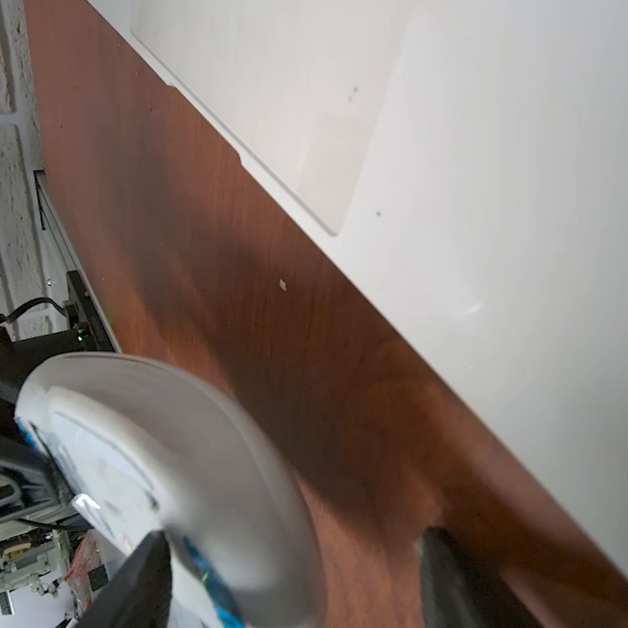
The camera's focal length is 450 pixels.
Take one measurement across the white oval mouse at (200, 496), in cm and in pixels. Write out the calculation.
Physical size ~ 9.5 cm
Opposite edges: (46, 360), (325, 607)
Size in the image = sqrt((325 - 46)**2 + (607 - 360)**2) = 373 px
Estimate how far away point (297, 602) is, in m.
0.091
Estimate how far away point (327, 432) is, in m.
0.127
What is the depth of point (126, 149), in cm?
23.5
